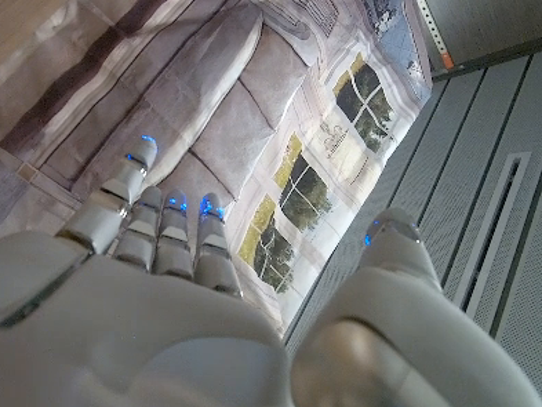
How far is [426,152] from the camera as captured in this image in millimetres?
1961

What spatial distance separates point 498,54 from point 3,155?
246.5 cm

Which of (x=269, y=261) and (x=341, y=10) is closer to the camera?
(x=269, y=261)

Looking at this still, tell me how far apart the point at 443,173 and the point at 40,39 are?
1846 millimetres

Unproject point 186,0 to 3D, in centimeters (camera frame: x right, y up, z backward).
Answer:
(-17.5, 38.4, -60.9)

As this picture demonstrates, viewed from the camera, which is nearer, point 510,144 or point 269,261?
point 269,261

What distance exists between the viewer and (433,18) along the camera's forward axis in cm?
207.1

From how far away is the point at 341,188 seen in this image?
935mm

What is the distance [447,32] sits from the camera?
2.105 meters

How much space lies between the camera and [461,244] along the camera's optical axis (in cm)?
153.5

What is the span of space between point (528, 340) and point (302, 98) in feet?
3.512

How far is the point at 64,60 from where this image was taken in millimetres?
462

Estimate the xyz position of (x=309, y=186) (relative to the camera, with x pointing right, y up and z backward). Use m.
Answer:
(0.094, 0.042, -0.878)

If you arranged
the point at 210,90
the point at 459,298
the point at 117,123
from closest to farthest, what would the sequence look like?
the point at 117,123 < the point at 210,90 < the point at 459,298

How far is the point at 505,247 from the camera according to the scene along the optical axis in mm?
1429

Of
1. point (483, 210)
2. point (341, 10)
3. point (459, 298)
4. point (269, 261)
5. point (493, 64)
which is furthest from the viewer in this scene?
point (493, 64)

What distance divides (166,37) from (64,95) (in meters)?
0.218

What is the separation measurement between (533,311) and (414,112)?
744 millimetres

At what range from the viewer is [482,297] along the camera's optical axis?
136.4 cm

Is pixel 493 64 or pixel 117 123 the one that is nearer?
pixel 117 123

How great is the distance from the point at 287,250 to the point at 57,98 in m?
0.617

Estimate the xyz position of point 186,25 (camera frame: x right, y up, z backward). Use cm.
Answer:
(-17.2, 33.0, -59.7)

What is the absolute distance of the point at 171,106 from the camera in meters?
0.544
